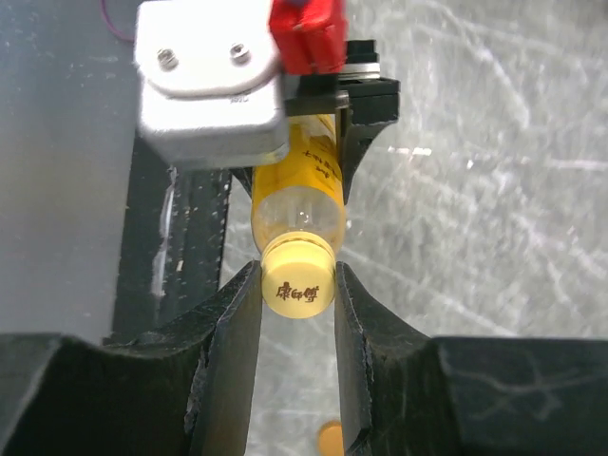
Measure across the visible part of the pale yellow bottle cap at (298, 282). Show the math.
True size ≈ 3.4 cm
Opposite edges: (298, 232), (298, 317)
Size in the image = 317 - 232 = 85 px
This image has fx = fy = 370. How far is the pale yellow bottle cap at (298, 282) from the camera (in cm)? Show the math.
Distance from the camera = focal length · true size / size in the image = 370 · 3.4 / 85 = 14.8 cm
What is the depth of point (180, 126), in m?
0.10
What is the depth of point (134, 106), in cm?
43.0
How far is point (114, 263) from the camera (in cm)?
41.8
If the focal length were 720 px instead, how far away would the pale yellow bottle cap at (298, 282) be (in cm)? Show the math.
Distance from the camera = focal length · true size / size in the image = 720 · 3.4 / 85 = 28.8 cm
